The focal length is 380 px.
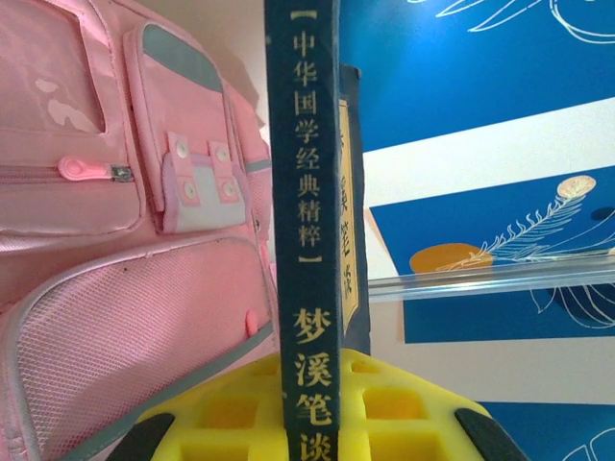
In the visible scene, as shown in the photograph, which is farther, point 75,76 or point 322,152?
point 75,76

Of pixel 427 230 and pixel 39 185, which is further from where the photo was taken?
pixel 427 230

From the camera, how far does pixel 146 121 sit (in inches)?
10.53

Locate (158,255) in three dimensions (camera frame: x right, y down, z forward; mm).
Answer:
(-99, 17, 248)

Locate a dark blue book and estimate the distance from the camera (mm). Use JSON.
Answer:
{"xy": [304, 192], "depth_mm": 56}

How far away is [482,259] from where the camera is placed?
0.751 m

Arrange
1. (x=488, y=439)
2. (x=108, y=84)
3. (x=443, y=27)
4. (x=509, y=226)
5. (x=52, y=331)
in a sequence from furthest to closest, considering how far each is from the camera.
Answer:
(x=509, y=226) > (x=443, y=27) > (x=108, y=84) > (x=52, y=331) > (x=488, y=439)

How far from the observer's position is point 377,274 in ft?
2.741

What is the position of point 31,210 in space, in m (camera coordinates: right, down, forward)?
(-0.136, -0.009, 0.184)

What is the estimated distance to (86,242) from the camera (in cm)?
20.7

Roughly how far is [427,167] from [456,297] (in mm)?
359

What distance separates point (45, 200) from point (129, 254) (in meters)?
0.054

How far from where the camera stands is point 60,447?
17.7 cm

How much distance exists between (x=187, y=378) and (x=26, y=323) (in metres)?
0.114

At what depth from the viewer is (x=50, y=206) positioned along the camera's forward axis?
0.194 m

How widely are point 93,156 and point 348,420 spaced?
0.223 metres

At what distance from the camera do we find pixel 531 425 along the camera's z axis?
629mm

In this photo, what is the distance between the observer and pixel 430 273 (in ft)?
2.662
